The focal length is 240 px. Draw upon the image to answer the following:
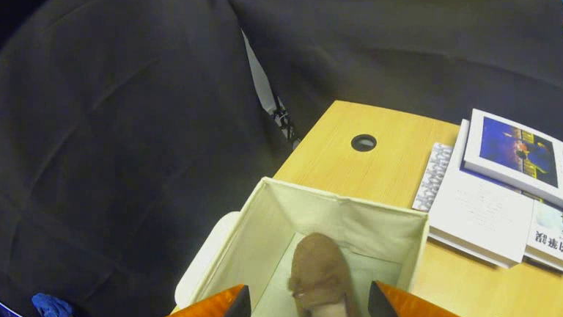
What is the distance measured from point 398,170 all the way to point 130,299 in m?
1.08

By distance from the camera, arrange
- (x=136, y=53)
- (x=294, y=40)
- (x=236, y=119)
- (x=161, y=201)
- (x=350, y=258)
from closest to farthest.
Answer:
(x=350, y=258), (x=136, y=53), (x=294, y=40), (x=161, y=201), (x=236, y=119)

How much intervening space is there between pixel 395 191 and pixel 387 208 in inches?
8.80

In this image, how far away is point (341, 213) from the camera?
255mm

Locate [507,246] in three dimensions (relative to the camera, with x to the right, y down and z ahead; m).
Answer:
(0.298, 0.119, 0.190)

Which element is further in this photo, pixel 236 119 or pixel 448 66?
pixel 236 119

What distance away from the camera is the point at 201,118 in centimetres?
75.9

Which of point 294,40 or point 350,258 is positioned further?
point 294,40

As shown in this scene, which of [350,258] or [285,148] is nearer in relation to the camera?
[350,258]

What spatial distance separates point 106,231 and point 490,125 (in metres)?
1.05

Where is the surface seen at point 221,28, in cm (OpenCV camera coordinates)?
(-20.7, -49.2, 66.3)

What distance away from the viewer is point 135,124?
1.989 feet

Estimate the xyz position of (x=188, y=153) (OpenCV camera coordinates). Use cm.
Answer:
(-31.3, -2.7, 76.7)

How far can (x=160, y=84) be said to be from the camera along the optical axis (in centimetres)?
61.6

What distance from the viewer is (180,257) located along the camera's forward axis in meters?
0.85

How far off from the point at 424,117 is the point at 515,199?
34.4cm

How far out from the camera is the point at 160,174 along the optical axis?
715 millimetres

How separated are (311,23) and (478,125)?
50.5 cm

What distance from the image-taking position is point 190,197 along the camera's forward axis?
2.716ft

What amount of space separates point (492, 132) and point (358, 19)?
16.70 inches

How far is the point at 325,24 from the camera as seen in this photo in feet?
1.79

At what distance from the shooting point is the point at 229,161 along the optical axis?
0.90 meters

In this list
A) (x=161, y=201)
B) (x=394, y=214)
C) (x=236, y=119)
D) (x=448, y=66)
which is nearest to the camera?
(x=394, y=214)
